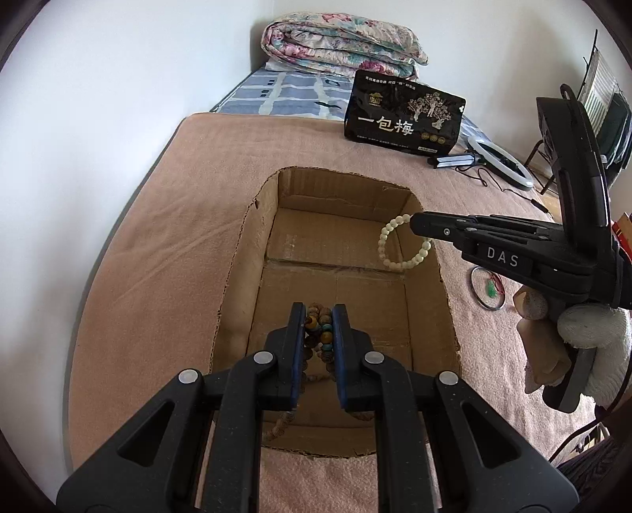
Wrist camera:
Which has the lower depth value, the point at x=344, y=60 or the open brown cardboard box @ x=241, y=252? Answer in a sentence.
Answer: The open brown cardboard box @ x=241, y=252 is closer.
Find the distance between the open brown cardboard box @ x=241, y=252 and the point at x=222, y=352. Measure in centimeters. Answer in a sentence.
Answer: The distance is about 8.4 cm.
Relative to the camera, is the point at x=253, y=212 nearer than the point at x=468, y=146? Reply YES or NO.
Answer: YES
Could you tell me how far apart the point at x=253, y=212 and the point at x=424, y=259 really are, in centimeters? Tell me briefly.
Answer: About 17.5 cm, straight-line.
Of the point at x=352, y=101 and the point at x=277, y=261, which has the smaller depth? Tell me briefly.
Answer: The point at x=277, y=261, I think.
